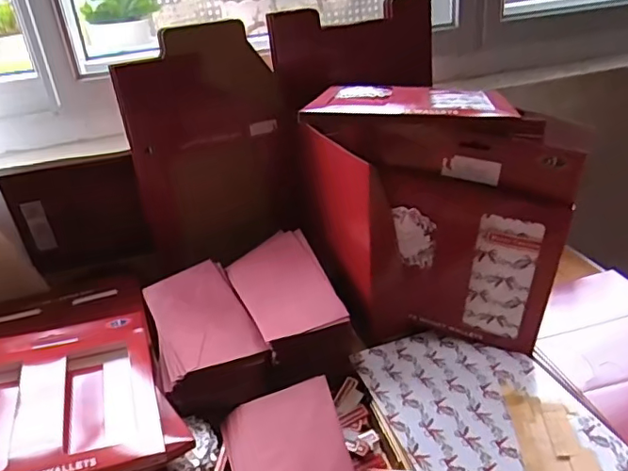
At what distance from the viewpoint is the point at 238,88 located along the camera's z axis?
70.7 cm

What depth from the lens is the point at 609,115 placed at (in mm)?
1486

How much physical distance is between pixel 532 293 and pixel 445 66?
0.470m

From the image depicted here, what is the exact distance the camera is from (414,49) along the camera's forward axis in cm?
75.8

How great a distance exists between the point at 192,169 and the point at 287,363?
0.291 m

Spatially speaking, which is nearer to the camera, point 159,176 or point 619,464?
point 619,464

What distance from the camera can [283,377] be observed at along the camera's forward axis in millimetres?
582

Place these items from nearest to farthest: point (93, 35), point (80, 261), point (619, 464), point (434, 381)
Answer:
point (619, 464), point (434, 381), point (80, 261), point (93, 35)

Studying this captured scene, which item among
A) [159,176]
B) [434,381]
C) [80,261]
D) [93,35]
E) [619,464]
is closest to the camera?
[619,464]

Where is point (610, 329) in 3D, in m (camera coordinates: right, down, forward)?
(0.361, 0.114, 0.669)

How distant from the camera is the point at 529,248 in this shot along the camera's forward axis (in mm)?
527

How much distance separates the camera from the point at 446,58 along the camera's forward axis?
88.6 centimetres

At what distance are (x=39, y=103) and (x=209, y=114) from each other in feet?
0.948

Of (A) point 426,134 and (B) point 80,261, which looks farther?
(B) point 80,261

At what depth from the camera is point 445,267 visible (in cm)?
58.7

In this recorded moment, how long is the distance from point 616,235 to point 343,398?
1.472m

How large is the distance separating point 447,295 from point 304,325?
0.529 ft

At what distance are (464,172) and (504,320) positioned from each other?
0.556ft

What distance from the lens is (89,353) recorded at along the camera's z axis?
1.899ft

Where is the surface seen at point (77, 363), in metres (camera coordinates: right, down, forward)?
(-0.243, 0.131, 0.570)

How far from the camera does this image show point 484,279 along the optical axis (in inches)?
22.51

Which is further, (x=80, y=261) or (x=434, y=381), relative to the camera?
(x=80, y=261)

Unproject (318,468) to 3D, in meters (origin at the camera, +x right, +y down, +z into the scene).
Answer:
(0.004, 0.204, 0.483)
